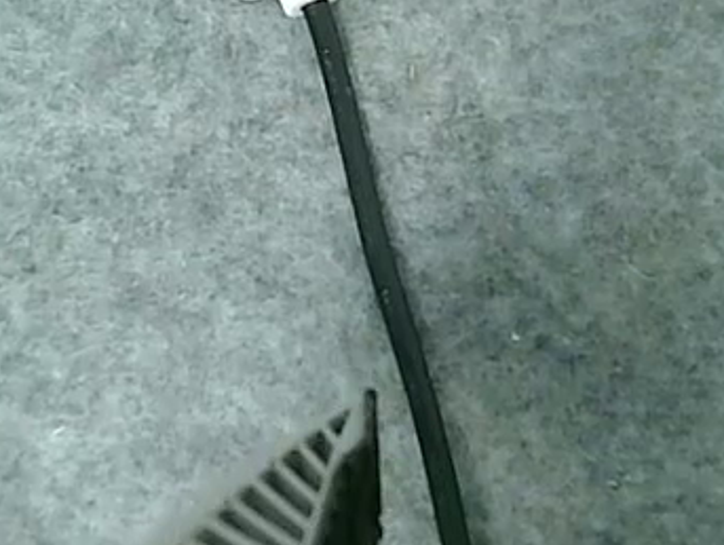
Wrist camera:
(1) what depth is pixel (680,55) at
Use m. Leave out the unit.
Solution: 0.182
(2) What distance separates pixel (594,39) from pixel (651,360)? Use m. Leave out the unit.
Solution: 0.063
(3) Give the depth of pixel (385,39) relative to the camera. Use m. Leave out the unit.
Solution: 0.185
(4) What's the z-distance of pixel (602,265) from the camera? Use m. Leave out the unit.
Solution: 0.179
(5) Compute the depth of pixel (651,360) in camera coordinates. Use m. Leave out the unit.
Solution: 0.178
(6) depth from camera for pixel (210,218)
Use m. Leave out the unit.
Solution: 0.186
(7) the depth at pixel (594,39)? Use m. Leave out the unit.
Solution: 0.183
